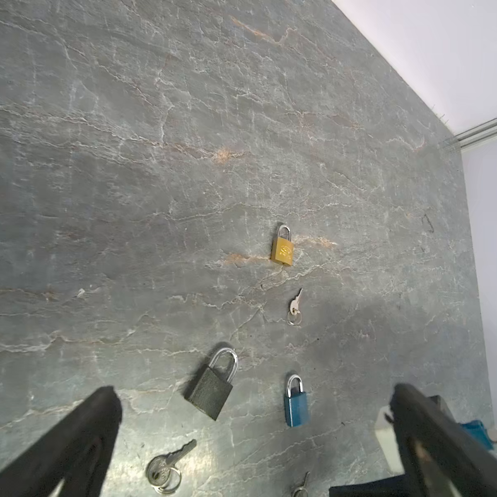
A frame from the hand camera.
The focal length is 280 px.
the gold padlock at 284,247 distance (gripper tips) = 22 cm.
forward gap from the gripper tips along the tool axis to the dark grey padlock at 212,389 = 9 cm.
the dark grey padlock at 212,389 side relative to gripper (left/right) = Left.
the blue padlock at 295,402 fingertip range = 21 cm.
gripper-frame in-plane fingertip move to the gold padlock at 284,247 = Right: 4 cm and down: 5 cm.
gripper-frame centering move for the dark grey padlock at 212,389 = Left: 3 cm and down: 11 cm.
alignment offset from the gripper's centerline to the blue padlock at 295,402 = Right: 5 cm and down: 17 cm.
